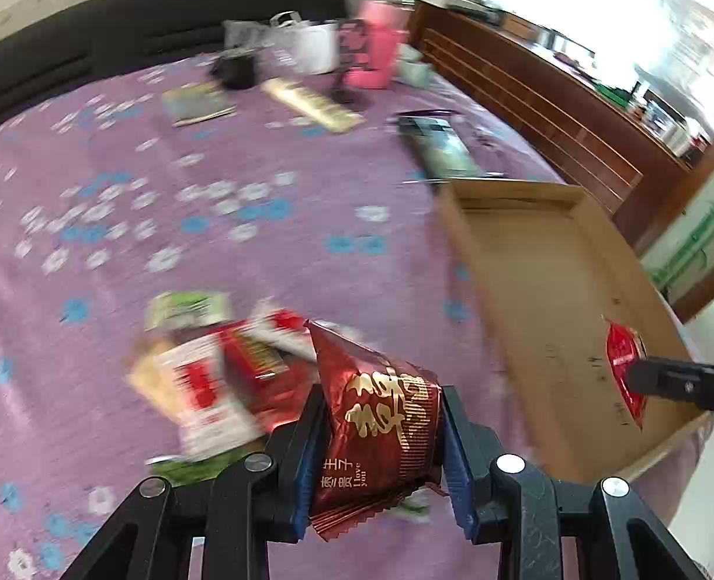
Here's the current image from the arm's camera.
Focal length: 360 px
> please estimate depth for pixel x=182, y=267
256 mm.
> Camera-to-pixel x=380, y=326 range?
Maybe 259 mm.
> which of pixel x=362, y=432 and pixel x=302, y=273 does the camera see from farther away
I'd go with pixel x=302, y=273.
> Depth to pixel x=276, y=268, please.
Approximately 272 mm.
